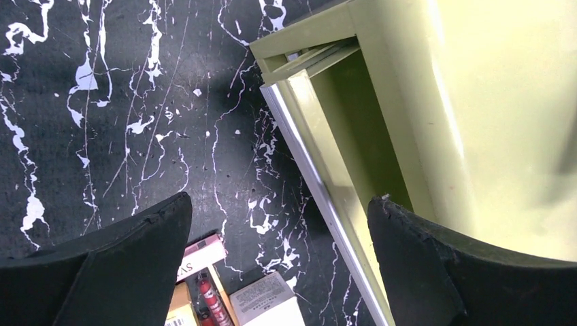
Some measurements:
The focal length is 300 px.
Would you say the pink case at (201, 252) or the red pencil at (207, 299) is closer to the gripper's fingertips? The pink case
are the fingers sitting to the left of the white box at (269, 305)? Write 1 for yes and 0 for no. 0
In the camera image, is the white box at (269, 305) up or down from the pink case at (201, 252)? Down
